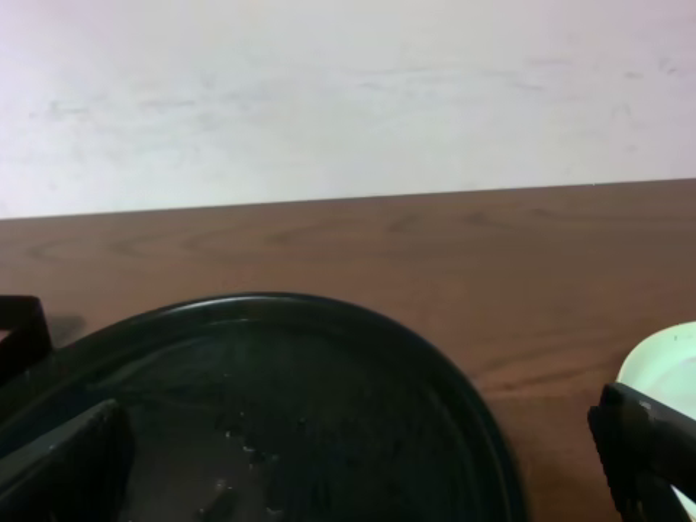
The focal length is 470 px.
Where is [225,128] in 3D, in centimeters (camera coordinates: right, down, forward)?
(-15.2, -16.5, 58.2)

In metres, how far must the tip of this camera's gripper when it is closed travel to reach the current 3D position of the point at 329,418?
0.222

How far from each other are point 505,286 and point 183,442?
288mm

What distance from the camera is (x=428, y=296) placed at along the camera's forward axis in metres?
0.416

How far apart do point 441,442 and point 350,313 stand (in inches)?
5.15

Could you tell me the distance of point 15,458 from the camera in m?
0.070

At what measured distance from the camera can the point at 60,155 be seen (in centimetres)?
61.5

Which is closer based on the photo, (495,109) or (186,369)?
(186,369)

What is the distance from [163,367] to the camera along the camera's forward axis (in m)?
0.362

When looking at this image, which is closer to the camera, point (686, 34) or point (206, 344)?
point (206, 344)

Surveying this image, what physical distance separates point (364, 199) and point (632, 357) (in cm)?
37.7

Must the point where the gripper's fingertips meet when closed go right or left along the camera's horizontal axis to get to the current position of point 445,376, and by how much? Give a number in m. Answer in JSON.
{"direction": "right", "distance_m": 0.066}

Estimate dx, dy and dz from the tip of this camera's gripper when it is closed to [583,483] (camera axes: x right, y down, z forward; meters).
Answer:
(0.129, 0.087, 0.160)

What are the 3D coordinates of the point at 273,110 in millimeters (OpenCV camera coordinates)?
(-90, -181, 567)

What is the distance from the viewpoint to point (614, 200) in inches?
21.19

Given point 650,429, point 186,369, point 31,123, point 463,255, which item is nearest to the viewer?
point 650,429

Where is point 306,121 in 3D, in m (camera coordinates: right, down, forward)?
(-0.050, -0.170, 0.570)

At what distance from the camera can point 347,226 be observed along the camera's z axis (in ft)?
1.799

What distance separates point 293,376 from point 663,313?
292 mm

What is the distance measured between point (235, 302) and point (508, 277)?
244 millimetres

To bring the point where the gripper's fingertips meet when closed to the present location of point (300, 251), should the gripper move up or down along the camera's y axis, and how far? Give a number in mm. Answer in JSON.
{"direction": "up", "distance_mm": 45}

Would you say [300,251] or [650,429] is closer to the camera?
[650,429]

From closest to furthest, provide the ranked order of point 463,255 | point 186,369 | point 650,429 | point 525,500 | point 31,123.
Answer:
point 650,429
point 525,500
point 186,369
point 463,255
point 31,123

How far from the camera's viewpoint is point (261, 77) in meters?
0.549

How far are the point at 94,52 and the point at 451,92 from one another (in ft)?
1.376

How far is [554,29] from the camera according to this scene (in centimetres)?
50.3

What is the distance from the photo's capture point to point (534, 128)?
555 mm
